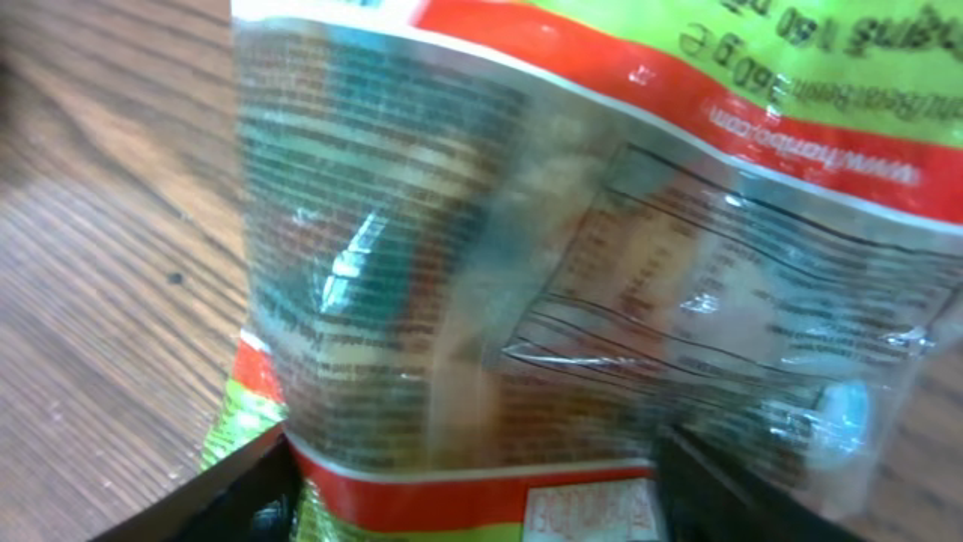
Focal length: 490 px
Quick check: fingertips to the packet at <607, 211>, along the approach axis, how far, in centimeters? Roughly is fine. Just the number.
1

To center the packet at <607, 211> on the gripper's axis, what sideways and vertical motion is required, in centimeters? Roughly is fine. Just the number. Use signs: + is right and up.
(+2, +4)

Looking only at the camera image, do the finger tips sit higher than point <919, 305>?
no

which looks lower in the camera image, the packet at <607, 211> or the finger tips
the finger tips

